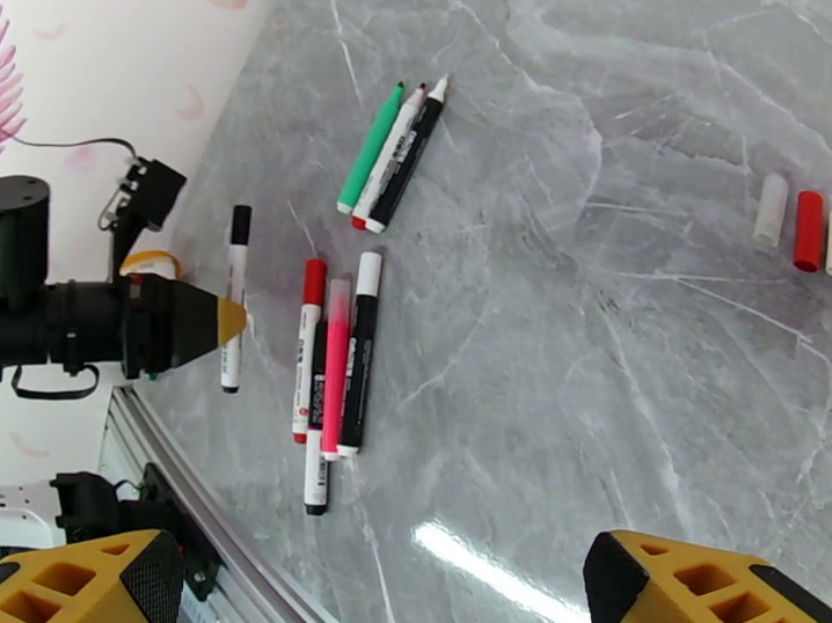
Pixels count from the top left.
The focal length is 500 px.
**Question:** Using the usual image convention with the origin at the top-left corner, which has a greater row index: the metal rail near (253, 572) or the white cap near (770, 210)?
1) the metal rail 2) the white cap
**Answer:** 1)

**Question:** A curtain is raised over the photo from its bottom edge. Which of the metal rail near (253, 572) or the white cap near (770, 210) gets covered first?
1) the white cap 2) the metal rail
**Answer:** 2)

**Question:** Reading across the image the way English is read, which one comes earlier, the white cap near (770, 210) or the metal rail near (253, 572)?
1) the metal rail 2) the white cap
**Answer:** 1)

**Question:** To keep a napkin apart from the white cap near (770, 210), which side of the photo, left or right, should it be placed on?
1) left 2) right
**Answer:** 1)

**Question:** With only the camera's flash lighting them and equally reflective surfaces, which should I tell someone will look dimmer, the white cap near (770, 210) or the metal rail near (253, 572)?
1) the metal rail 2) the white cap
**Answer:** 1)

